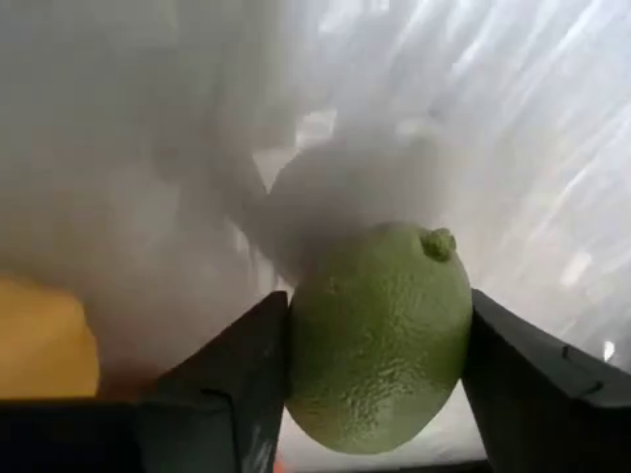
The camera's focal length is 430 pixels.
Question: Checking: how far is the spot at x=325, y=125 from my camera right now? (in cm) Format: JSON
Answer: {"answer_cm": 11.7}

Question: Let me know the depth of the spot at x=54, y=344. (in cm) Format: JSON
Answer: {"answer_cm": 11.0}

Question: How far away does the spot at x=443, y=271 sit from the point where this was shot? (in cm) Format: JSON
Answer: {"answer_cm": 9.2}

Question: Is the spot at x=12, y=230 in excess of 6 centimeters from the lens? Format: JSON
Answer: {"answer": true}

